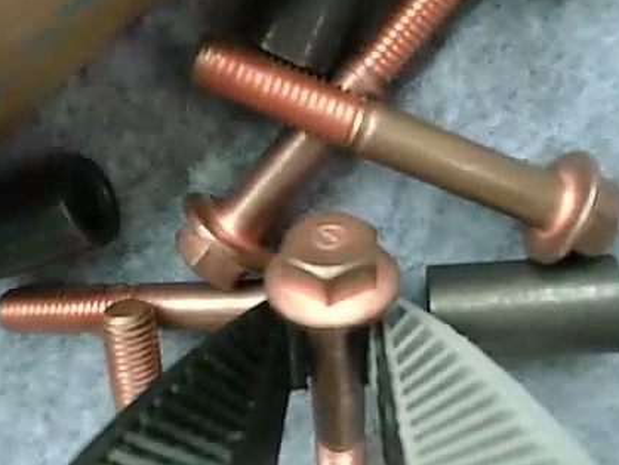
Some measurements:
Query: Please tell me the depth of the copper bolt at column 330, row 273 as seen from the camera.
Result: 4.3in
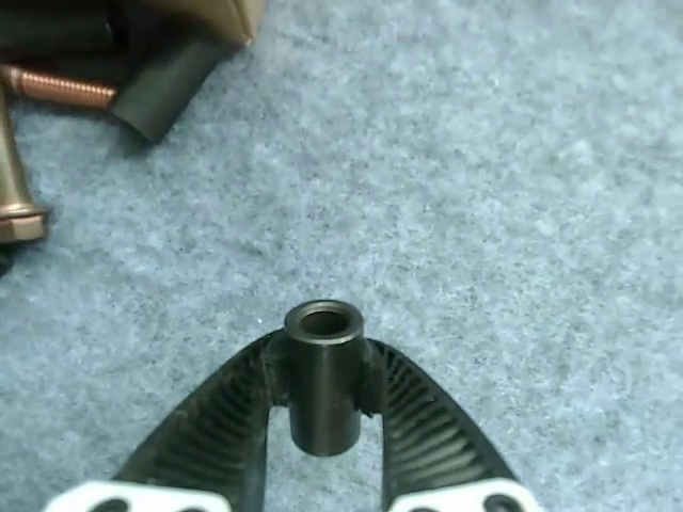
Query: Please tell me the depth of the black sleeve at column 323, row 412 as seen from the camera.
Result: 4.5in
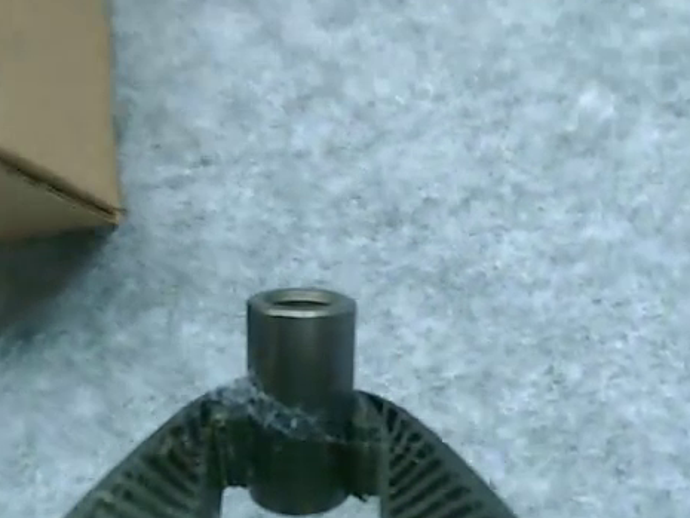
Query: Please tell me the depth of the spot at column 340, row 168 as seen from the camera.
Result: 6.4in
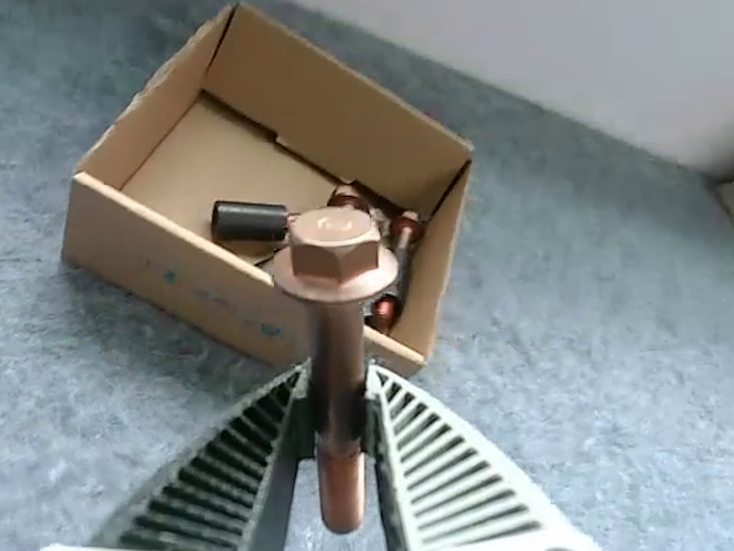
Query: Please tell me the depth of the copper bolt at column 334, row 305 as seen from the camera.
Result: 3.9in
